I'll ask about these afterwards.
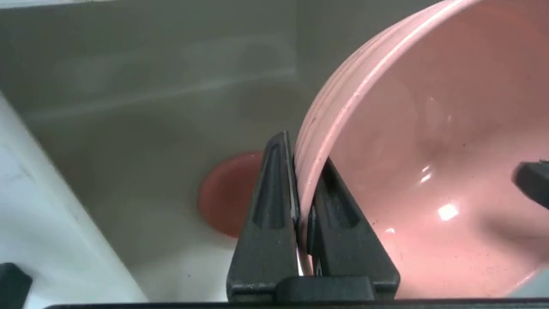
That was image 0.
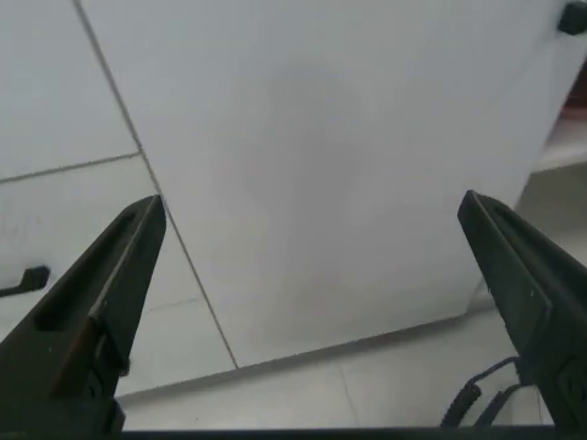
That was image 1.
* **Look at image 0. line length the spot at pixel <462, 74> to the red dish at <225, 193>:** 30.7cm
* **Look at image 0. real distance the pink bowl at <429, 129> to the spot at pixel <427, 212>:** 5.0cm
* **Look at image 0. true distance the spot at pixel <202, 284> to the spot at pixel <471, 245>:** 25.8cm
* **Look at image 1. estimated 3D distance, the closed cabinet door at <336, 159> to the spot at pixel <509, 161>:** 20.3cm
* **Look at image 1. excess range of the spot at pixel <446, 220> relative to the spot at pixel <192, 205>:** 11.6cm
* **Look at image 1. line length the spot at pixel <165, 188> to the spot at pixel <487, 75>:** 28.9cm
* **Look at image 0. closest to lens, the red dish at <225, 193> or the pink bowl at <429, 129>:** The pink bowl
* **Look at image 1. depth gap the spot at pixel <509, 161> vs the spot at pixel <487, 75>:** 9.3cm
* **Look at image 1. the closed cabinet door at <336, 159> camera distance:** 36.7cm
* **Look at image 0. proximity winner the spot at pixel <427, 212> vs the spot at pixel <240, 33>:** The spot at pixel <427, 212>
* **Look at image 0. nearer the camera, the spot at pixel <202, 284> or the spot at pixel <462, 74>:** The spot at pixel <462, 74>
